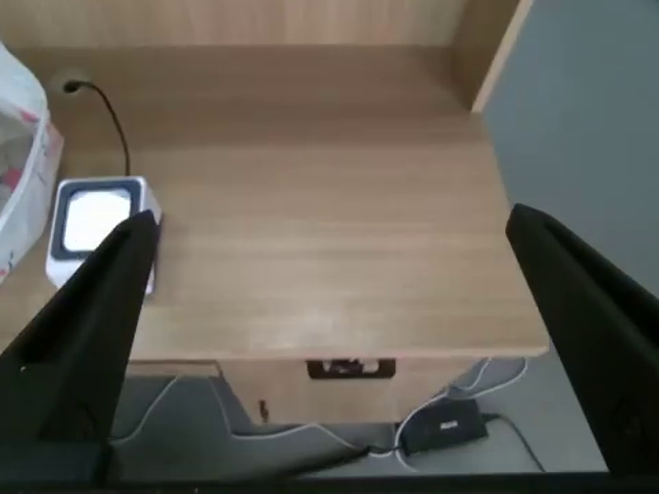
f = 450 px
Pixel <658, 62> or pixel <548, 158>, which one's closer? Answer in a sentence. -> Pixel <548, 158> sits closer.
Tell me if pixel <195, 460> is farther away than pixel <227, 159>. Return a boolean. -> true
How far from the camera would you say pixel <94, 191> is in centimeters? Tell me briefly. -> Around 44.8cm.
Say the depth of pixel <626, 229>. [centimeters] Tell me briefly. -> Around 145.4cm.
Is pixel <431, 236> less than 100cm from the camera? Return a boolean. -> true
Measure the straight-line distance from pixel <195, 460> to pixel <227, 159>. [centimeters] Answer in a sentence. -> That's roughly 75.7cm.
